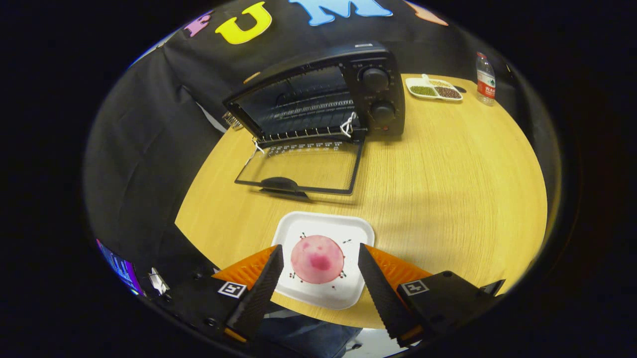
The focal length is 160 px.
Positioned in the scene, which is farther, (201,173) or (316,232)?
(201,173)

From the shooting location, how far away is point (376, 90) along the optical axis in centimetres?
18.6

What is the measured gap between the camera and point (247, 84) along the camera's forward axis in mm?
215

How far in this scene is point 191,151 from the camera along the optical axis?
600 millimetres

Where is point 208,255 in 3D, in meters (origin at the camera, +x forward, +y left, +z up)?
(0.256, 0.263, -0.197)

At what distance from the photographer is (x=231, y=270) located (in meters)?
0.081

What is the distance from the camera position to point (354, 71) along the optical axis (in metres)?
0.166

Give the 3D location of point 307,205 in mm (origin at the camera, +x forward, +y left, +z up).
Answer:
(268, 27, -46)

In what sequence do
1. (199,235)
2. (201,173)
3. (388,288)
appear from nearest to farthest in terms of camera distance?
1. (388,288)
2. (199,235)
3. (201,173)

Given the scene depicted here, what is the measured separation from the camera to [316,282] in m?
0.180

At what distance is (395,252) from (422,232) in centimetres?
4.7

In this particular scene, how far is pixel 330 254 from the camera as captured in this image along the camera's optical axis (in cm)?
19.7

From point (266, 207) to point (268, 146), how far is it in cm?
16.7

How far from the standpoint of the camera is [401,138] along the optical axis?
0.886 feet

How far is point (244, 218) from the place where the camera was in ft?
0.955

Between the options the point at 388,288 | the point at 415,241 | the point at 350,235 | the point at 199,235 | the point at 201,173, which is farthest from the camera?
the point at 201,173

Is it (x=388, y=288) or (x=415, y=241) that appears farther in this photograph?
(x=415, y=241)

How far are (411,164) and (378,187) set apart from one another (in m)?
0.074

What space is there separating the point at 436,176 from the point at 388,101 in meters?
0.151

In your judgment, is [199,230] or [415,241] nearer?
[415,241]

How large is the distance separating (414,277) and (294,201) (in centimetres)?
23.7

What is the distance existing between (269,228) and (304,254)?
9.0cm

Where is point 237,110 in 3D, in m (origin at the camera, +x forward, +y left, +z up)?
(0.273, 0.182, 0.173)
